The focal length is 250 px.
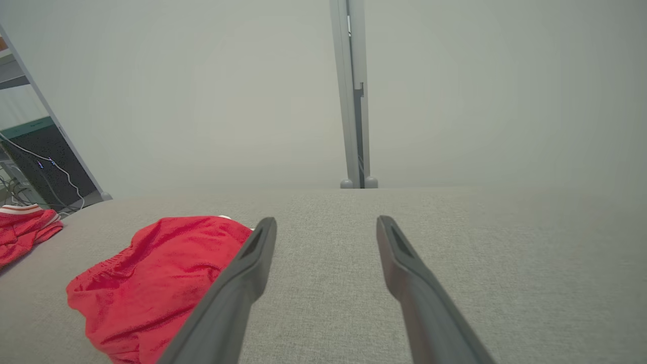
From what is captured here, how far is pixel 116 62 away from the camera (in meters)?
0.681

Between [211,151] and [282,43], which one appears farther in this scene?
[211,151]

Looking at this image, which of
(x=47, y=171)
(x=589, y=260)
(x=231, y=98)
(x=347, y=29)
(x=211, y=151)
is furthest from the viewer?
(x=47, y=171)

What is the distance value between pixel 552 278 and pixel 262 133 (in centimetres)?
69.0

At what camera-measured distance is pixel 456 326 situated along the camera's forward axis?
0.200 ft

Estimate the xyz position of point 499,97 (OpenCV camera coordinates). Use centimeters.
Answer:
(41.7, -24.6, 57.2)

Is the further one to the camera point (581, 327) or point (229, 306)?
point (581, 327)

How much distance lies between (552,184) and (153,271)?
893 millimetres

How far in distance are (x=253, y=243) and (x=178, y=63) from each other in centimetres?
77.7

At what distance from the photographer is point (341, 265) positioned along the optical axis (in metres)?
0.278

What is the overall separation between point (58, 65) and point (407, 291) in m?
1.125

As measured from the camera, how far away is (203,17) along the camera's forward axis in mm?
590

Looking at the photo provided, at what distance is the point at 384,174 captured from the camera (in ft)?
2.414

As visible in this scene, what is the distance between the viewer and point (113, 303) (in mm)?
236

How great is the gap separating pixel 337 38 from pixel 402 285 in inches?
25.07

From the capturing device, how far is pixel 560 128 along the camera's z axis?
0.578 metres

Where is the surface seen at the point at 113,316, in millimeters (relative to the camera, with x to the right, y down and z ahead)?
(-186, 103, 215)

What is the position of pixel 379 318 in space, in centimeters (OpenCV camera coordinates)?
(5.1, 10.4, 22.0)

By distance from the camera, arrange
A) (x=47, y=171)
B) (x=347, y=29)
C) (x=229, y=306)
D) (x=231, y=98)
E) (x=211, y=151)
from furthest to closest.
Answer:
(x=47, y=171)
(x=211, y=151)
(x=231, y=98)
(x=347, y=29)
(x=229, y=306)

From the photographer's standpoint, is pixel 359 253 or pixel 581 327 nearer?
pixel 581 327

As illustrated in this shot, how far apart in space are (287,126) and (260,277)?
66.7cm

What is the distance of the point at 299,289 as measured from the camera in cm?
25.6

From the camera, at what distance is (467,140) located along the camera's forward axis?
637mm
